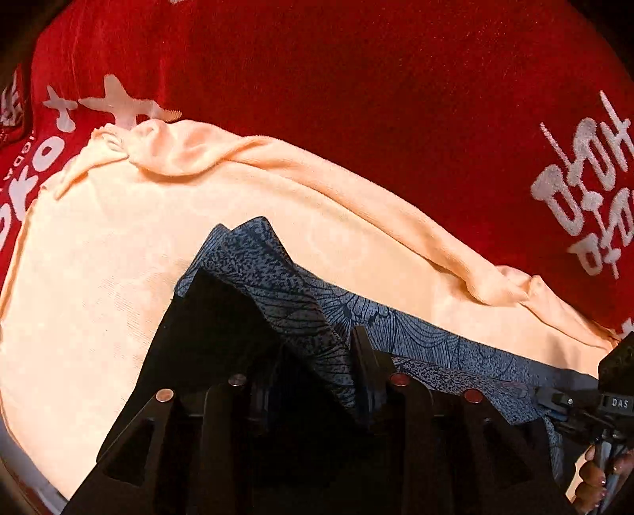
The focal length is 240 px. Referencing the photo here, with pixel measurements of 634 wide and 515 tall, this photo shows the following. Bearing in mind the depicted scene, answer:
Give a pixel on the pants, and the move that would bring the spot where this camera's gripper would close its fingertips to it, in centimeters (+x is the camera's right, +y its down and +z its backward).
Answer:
[427,337], offset (8.3, 1.8, -4.0)

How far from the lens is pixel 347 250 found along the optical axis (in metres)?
0.193

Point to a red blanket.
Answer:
(356, 80)

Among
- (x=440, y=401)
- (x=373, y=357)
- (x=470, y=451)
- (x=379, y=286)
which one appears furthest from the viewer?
(x=379, y=286)

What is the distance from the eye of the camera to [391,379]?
7.4 cm

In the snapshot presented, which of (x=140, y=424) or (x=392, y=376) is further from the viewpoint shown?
(x=392, y=376)

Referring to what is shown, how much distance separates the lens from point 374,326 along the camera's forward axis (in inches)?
6.21

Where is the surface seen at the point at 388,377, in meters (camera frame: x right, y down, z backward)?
(0.024, 0.037, -0.077)

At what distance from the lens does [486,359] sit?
6.75 inches

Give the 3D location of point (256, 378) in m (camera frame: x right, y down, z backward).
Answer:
(-0.022, 0.039, -0.079)

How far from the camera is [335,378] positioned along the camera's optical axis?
0.311 feet

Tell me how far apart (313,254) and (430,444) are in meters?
0.156

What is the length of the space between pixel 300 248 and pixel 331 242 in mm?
25

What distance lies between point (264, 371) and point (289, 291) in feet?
0.143

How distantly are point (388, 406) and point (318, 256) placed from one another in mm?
134

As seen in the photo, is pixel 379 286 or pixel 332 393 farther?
pixel 379 286

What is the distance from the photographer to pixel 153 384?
81mm

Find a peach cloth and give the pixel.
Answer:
(118, 258)

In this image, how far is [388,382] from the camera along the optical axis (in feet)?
0.238

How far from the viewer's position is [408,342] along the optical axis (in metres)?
0.163
